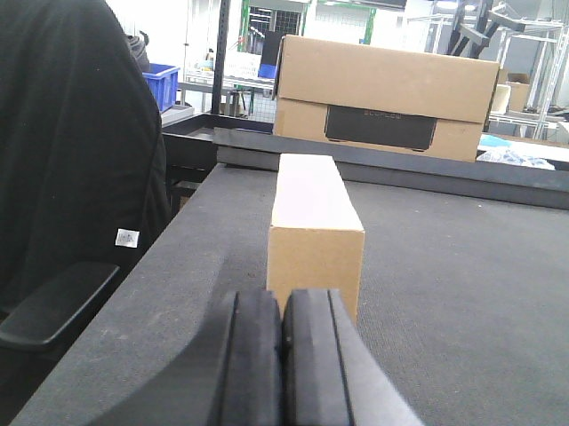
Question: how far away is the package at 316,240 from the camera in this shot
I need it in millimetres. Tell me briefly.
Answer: The package at 316,240 sits 231 mm from the camera.

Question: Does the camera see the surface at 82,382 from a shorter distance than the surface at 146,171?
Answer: yep

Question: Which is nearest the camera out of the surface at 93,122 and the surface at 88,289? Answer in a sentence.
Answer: Depth-wise, of the surface at 93,122 and the surface at 88,289, the nearer is the surface at 88,289.

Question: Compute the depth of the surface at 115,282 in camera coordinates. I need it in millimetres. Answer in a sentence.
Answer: The camera sees the surface at 115,282 at a depth of 700 mm.

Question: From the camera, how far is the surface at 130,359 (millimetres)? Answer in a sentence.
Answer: The surface at 130,359 appears at a camera distance of 333 mm.

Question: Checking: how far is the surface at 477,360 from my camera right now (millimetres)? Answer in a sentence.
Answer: From the look of it, the surface at 477,360 is 382 mm from the camera.

